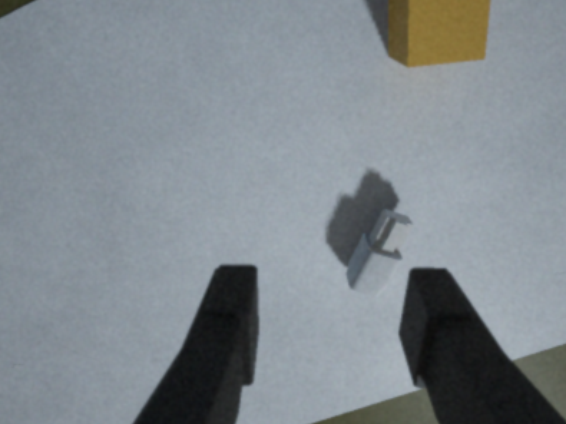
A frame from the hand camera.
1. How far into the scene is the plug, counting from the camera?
approximately 15.9 cm
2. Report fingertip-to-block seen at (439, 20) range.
approximately 8.5 cm
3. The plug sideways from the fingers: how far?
2.5 cm to the right
